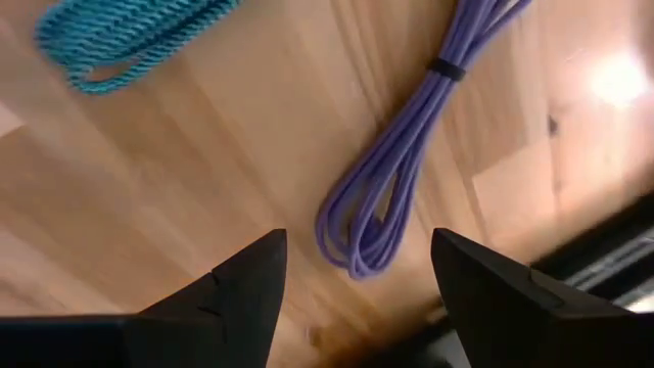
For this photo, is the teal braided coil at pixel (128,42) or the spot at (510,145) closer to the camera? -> teal braided coil at pixel (128,42)
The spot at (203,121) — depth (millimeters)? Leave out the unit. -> 111
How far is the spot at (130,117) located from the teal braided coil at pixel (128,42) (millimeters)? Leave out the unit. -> 23
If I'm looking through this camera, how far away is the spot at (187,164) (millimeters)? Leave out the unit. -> 116
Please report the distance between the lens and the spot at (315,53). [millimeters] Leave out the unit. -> 111
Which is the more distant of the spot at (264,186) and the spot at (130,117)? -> spot at (264,186)
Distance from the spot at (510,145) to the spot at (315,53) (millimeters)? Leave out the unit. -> 102
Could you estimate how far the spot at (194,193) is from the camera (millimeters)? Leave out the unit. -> 122
